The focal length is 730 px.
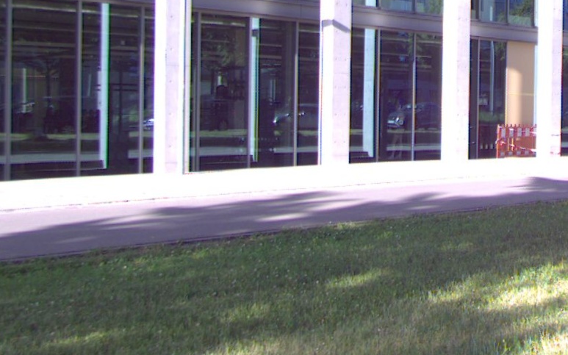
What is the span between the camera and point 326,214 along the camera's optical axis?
9948 millimetres

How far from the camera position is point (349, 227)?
9.22 meters

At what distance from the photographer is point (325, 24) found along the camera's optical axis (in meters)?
16.5

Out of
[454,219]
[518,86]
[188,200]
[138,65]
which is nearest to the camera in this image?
[454,219]

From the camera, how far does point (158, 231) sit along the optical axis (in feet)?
29.5

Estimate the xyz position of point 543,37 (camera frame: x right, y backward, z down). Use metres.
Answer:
(7.48, -20.02, -3.87)

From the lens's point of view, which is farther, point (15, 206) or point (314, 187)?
point (314, 187)

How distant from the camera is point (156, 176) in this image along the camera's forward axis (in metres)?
13.8

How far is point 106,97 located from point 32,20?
12.2 metres

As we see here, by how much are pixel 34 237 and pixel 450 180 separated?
7.61m

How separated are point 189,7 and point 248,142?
3975 mm

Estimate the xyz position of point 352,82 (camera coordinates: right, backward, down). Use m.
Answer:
(1.55, -16.53, -2.07)

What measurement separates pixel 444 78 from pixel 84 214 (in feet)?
36.2

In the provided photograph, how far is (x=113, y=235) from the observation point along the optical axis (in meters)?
8.69

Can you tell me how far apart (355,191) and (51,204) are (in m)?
4.47

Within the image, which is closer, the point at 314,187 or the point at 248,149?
the point at 314,187

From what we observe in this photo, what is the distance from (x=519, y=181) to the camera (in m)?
13.5

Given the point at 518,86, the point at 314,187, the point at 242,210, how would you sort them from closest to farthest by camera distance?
1. the point at 242,210
2. the point at 314,187
3. the point at 518,86

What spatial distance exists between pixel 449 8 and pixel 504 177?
5821 millimetres

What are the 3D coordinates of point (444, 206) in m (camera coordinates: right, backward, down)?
(2.36, -10.63, 0.43)

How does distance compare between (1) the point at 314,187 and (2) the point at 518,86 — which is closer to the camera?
(1) the point at 314,187

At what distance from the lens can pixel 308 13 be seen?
17.9 metres

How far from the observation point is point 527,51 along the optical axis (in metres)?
22.0
